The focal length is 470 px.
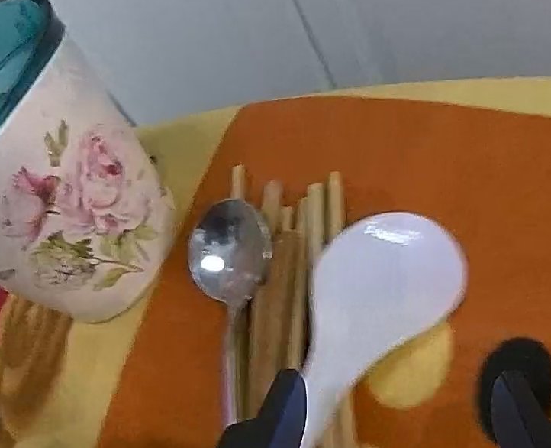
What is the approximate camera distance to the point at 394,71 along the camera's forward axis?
1.921 ft

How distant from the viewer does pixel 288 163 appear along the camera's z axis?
232mm

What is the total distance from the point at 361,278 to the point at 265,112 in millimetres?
133

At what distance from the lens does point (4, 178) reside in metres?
0.155

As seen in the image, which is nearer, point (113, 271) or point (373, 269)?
point (373, 269)

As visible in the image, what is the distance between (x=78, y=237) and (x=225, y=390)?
8.9 centimetres

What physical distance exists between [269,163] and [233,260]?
0.072 meters

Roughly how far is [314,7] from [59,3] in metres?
0.445

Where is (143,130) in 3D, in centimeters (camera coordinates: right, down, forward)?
(-9.6, -6.6, 32.2)

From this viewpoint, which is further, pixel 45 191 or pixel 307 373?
pixel 45 191

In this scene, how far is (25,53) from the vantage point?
21.3 centimetres

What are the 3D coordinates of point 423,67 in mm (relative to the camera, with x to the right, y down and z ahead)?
(182, -204, 559)

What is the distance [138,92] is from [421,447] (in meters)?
0.817

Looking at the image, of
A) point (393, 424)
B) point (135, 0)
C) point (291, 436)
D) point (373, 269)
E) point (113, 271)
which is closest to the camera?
point (291, 436)

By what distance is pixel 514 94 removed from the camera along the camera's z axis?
0.634 feet

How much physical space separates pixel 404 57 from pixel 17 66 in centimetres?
47.4

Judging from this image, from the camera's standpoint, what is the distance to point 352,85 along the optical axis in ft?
2.092

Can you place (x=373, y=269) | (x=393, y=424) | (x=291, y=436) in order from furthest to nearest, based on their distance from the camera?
(x=373, y=269)
(x=393, y=424)
(x=291, y=436)

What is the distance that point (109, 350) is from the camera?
0.224 metres

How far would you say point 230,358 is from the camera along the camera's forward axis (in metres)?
0.178

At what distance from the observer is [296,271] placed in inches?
7.30

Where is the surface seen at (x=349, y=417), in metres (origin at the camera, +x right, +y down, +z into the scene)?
(0.023, 0.065, 0.147)

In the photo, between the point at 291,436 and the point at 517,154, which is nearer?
the point at 291,436
